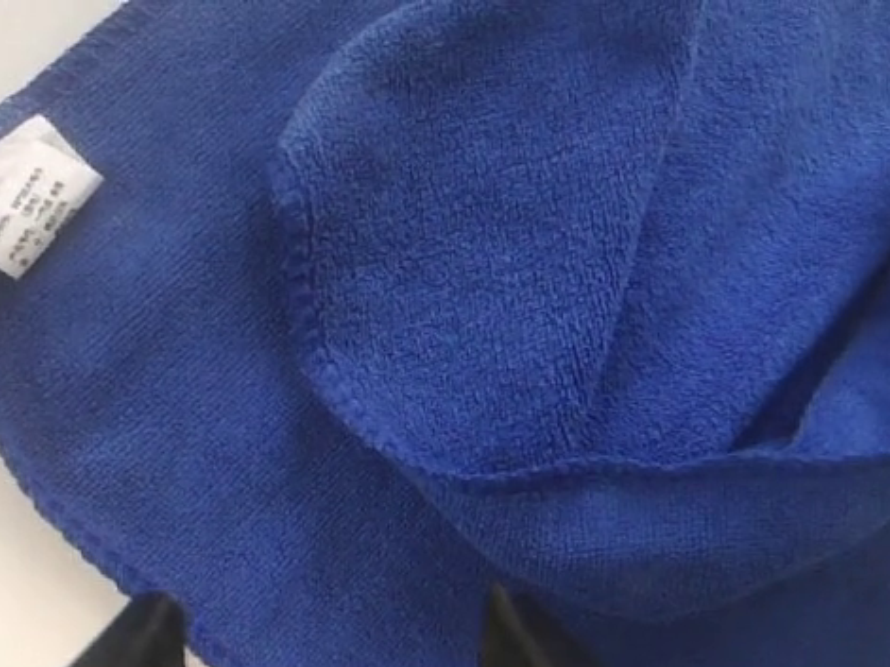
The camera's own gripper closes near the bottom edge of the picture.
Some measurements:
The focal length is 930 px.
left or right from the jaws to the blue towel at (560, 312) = Right
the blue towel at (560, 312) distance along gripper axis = 90 millimeters
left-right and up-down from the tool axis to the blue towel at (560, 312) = 49 millimeters to the right; 23 millimeters up
